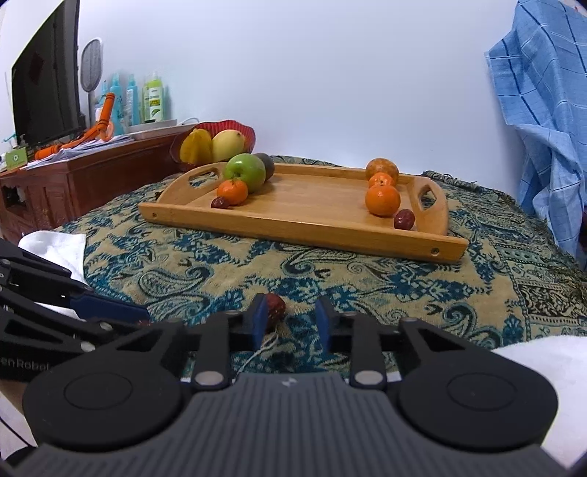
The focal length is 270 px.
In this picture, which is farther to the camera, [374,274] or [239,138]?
[239,138]

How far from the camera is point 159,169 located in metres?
0.65

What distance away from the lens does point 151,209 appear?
1.017 feet

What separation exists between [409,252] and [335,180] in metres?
0.24

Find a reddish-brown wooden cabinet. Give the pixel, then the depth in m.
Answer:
(73,184), 0.421 m

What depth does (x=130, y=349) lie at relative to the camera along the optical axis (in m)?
0.07

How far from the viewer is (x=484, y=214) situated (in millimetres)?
340

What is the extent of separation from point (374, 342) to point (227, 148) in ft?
1.86

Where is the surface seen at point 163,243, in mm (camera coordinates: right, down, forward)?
(-140, 10, 279)

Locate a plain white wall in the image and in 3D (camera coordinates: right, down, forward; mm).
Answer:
(312, 73), at (61, -451, 673)

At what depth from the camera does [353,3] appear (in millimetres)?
541

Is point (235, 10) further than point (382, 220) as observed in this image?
Yes

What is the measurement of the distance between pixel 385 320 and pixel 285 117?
70.7 centimetres

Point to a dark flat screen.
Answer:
(44, 81)

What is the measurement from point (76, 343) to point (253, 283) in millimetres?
152

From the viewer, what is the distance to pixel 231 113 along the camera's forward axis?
0.80 metres

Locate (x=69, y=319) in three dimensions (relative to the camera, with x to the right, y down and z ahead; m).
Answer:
(-0.103, 0.039, 0.091)

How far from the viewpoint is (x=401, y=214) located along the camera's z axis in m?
0.26

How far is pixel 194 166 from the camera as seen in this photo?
1.890ft

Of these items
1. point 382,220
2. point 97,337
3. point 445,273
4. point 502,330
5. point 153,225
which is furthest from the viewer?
point 153,225
